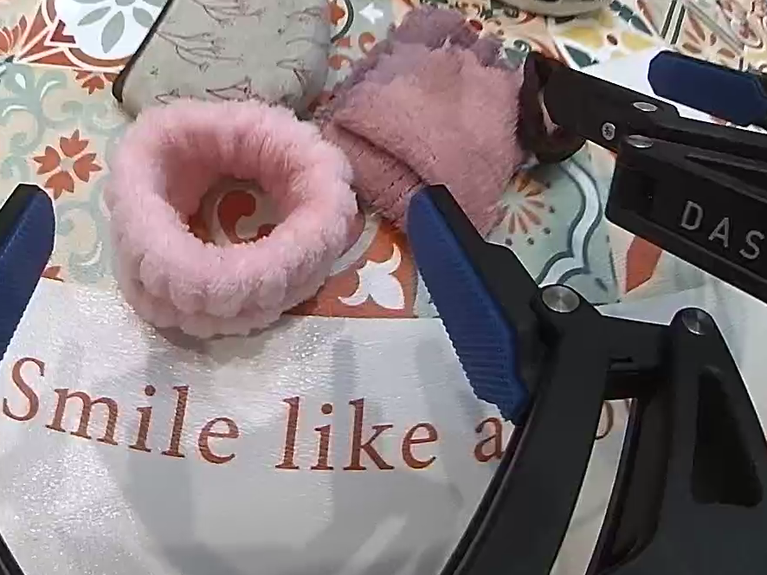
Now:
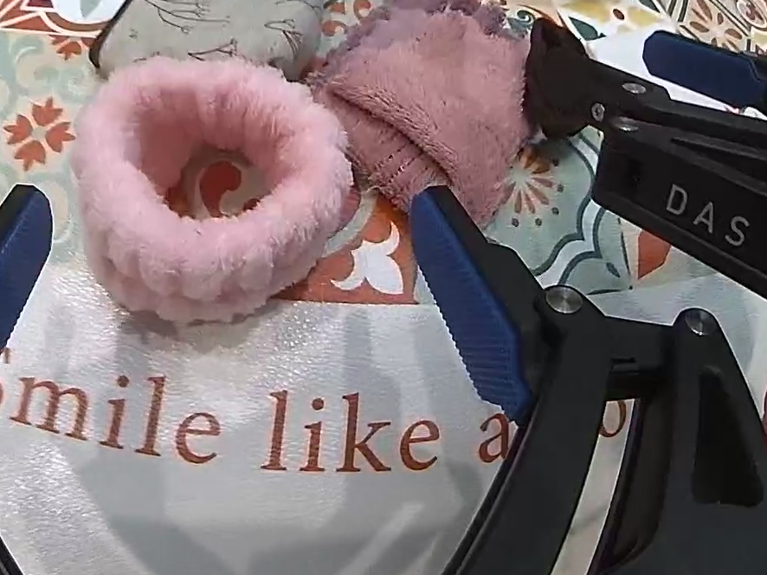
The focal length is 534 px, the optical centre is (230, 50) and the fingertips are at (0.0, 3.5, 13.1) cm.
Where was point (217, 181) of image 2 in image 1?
[234, 207]
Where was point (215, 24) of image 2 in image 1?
[230, 62]
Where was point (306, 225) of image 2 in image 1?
[316, 249]
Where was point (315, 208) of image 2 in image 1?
[323, 234]
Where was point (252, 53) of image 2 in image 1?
[265, 91]
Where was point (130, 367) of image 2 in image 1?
[156, 378]
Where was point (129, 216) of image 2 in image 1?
[159, 245]
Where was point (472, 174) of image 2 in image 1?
[467, 200]
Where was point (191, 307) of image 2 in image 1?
[213, 323]
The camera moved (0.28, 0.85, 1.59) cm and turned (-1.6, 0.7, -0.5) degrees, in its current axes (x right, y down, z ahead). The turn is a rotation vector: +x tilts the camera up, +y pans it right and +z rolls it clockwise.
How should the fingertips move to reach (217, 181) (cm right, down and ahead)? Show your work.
Match in image 1: (234, 207)
Lens distortion: too large to triangulate
Depth ≈ 17.8 cm
Right of the camera = (x - centre x) × depth / focal length = (217 - 230) × 17.8 / 534 = -0.4 cm
Down from the camera = (y - centre y) × depth / focal length = (181 - 50) × 17.8 / 534 = 4.4 cm
Offset = (right, down, depth) - fingertips = (-0.4, 4.4, 17.8) - (0.0, 3.5, 13.1) = (-0.4, 0.9, 4.7) cm
Is that point where the fingertips would close? no
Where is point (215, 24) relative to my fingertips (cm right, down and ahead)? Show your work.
Match in image 1: (230, 62)
Lens distortion: small
With the camera's turn undone = (230, 62) rotated by (1.6, -0.7, 0.5) degrees = (223, 47)
Disparity in y = 47 - 24 = 23 px
Pixels from centre = 47 - 50 = -3 px
Depth = (focal length × move down - pixels from centre × move ahead) / disparity = (534 × 0.85 - (-3) × 1.59) / 23 = (453.9 - (-4.77)) / 23 = 458.67 / 23 = 19.9 cm
Right of the camera = (x - centre x) × depth / focal length = (215 - 230) × 19.9 / 534 = -0.6 cm
Down from the camera = (y - centre y) × depth / focal length = (24 - 50) × 19.9 / 534 = -1.0 cm
Offset = (right, down, depth) - fingertips = (-0.6, -1.0, 19.9) - (0.0, 3.5, 13.1) = (-0.6, -4.5, 6.8) cm
Is that point where the fingertips would close? no
